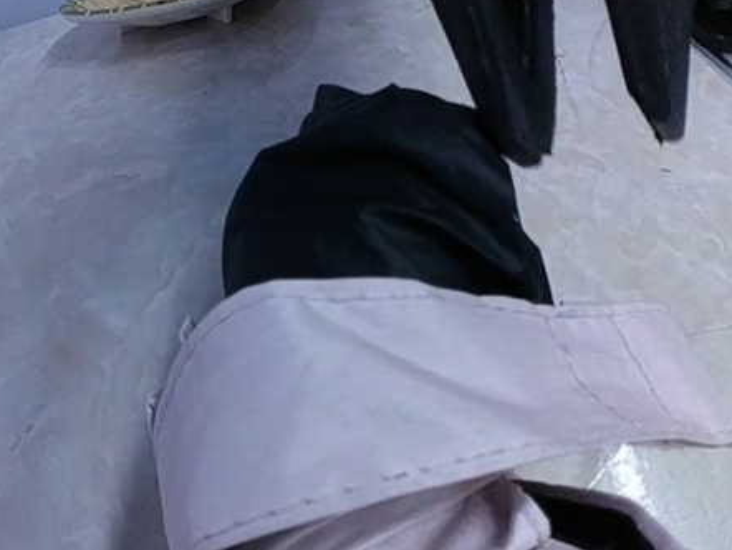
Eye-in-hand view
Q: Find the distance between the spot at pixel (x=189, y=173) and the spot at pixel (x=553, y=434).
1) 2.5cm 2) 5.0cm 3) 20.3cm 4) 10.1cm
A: 3) 20.3cm
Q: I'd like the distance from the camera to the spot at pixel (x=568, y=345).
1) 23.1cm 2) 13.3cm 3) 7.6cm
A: 3) 7.6cm
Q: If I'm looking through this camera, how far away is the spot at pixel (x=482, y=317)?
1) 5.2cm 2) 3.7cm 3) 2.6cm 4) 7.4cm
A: 4) 7.4cm
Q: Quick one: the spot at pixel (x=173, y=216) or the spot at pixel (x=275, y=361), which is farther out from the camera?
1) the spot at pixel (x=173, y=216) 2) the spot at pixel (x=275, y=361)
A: 1) the spot at pixel (x=173, y=216)
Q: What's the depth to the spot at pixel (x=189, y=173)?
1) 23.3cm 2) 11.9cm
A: 1) 23.3cm
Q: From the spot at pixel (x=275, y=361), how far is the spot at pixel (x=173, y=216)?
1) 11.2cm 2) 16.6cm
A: 2) 16.6cm
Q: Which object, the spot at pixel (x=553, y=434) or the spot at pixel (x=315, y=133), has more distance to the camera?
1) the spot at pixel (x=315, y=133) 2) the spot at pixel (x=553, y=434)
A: 1) the spot at pixel (x=315, y=133)
